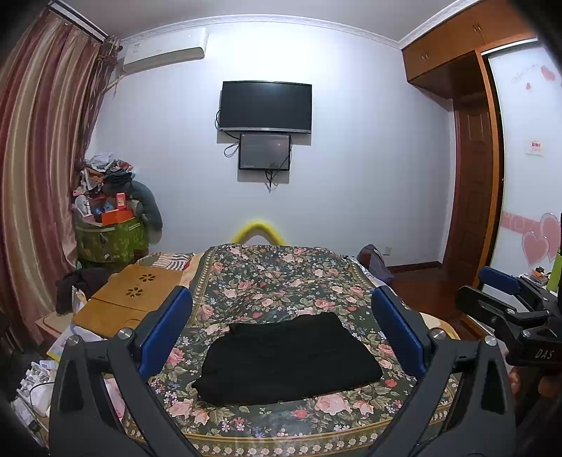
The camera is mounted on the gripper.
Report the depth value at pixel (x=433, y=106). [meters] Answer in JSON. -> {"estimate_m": 1.663}
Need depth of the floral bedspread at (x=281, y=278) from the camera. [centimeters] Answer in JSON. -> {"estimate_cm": 88.0}
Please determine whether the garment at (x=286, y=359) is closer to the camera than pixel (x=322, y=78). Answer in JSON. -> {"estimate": true}
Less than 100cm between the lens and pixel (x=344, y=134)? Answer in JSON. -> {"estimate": false}
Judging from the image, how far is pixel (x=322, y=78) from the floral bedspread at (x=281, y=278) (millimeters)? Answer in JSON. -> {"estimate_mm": 1672}
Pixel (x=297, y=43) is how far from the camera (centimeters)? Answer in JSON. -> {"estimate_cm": 141.0}
